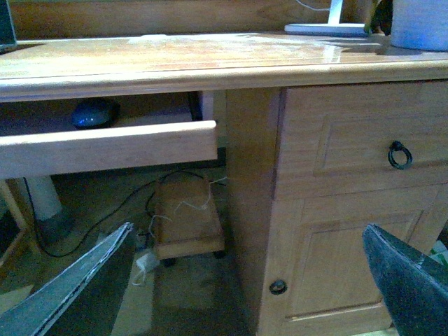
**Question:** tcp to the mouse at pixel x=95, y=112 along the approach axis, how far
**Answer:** About 25.7 centimetres

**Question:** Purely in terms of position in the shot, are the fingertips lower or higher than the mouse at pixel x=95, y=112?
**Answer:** Lower

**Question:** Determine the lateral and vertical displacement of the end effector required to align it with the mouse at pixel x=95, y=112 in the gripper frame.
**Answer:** 16.8 centimetres left / 3.9 centimetres down

